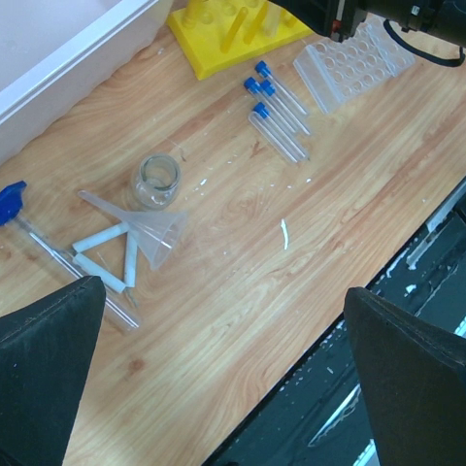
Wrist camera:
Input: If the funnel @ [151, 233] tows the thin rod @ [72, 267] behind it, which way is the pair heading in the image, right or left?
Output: Right
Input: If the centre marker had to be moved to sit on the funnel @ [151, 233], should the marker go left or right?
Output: Left
